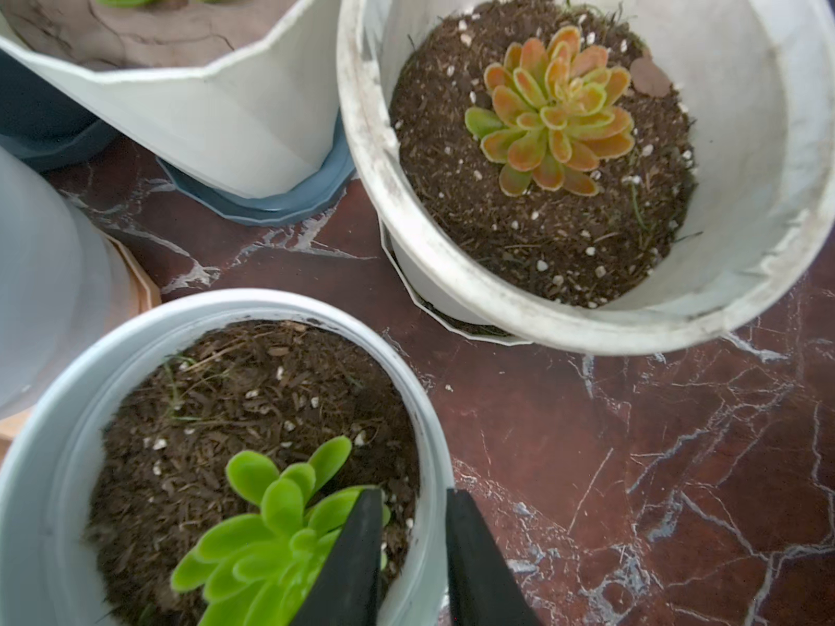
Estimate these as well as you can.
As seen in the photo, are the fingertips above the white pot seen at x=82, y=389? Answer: No.
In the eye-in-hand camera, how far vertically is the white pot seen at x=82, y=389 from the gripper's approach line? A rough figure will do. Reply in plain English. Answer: For the arm to point straight at the white pot seen at x=82, y=389, its up/down shift in the gripper's own frame is 16 millimeters up.
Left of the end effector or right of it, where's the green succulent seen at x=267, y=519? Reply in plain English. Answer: The green succulent seen at x=267, y=519 is positioned to the gripper's left.
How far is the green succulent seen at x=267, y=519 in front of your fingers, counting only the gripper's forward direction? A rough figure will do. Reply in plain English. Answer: The forward offset of the green succulent seen at x=267, y=519 from the gripper's fingertips along the approach axis is 6 millimeters.
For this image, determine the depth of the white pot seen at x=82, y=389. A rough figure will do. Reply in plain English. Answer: In camera coordinates, the white pot seen at x=82, y=389 has a depth of 112 millimeters.
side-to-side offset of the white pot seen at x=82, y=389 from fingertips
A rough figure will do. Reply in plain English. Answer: Taken left-right from the claw, the white pot seen at x=82, y=389 is located 106 millimeters to the left.
